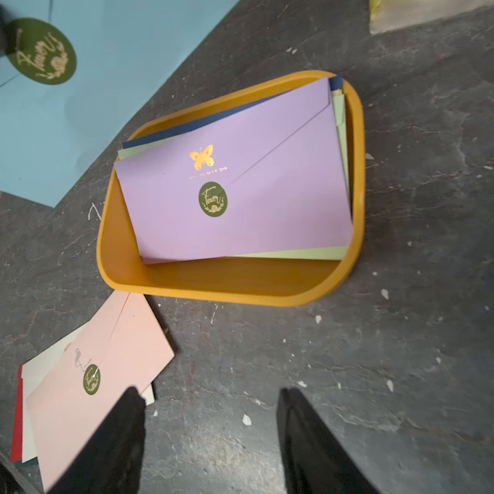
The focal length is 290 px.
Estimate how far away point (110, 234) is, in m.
0.306
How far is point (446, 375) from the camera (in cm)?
18.3
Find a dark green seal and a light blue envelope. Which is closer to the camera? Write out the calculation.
Dark green seal: pixel (39, 49), depth ~ 13.1 cm
Light blue envelope: pixel (1, 130), depth ~ 16.0 cm
Depths: 13.1 < 16.0
Closer: dark green seal
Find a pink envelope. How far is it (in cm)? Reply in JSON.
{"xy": [118, 354], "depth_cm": 32.8}
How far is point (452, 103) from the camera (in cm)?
21.9
